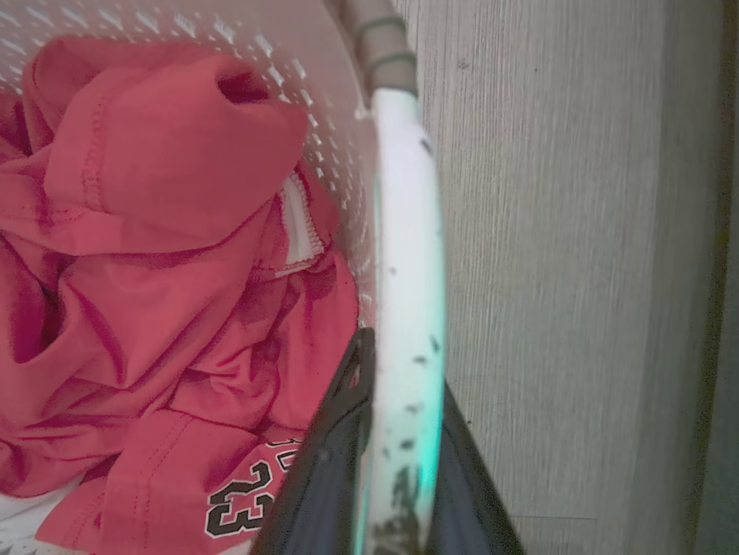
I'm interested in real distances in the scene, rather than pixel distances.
Query: Please estimate how far the spot at pixel (x=211, y=306) lies from the spot at pixel (x=644, y=486).
Result: 26.3 cm
Query: Given the spot at pixel (x=252, y=219) and the spot at pixel (x=644, y=486), return the one closer to the camera.
Result: the spot at pixel (x=252, y=219)
Query: The spot at pixel (x=18, y=514) and the spot at pixel (x=497, y=378): distance?
Result: 24.9 cm
Query: Determine the distance from the spot at pixel (x=219, y=268) to the spot at pixel (x=252, y=219).
Result: 2.4 cm
Query: Tell me which of the spot at pixel (x=211, y=306) and the spot at pixel (x=554, y=401) is more distant from the lens.
Result: the spot at pixel (x=554, y=401)
Query: 10 cm: is the spot at pixel (x=497, y=378) farther than that from the camera?
Result: yes
Query: Depth estimate for the spot at pixel (x=219, y=268), please.
Result: 15.7 cm
